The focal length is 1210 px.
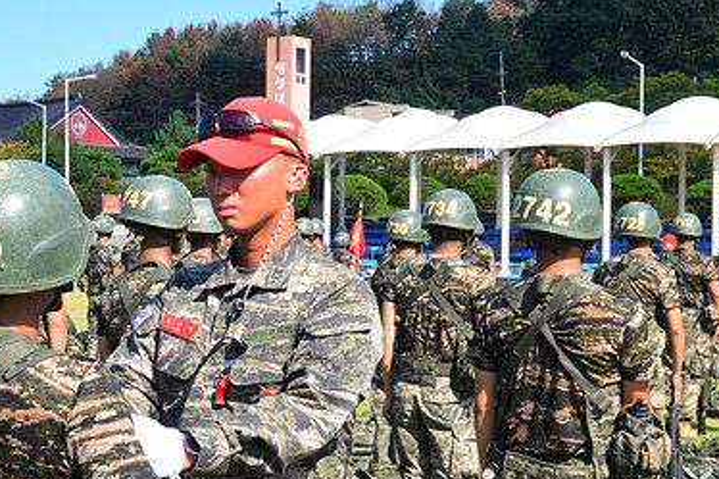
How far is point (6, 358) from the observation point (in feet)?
9.73

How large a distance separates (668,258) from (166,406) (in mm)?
12257

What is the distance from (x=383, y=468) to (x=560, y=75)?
220 feet

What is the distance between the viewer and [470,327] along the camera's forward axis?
9.10m

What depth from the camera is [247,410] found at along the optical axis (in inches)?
130

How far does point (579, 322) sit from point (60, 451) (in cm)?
301

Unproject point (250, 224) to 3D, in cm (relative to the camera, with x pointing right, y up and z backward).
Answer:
(-35, 5, -381)

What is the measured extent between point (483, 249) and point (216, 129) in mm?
12641

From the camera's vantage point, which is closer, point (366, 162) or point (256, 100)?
point (256, 100)

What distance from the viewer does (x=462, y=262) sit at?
938 centimetres

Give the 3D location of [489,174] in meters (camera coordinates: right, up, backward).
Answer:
(5.51, 2.79, -52.09)

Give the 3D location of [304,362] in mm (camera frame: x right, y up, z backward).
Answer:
(-164, -366, -3575)

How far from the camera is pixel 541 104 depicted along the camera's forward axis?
60793mm

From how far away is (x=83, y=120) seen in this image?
73748mm

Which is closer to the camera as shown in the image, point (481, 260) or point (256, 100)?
point (256, 100)

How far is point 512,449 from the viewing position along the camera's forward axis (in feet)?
18.3

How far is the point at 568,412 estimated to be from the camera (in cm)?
542

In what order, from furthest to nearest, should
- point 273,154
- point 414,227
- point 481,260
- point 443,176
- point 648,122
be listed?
point 443,176 → point 648,122 → point 481,260 → point 414,227 → point 273,154

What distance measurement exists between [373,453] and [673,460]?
2.88 metres

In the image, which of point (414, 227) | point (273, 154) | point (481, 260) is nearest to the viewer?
point (273, 154)

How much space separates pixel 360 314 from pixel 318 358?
21 cm

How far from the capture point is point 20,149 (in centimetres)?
5770

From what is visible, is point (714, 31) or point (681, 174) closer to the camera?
point (681, 174)
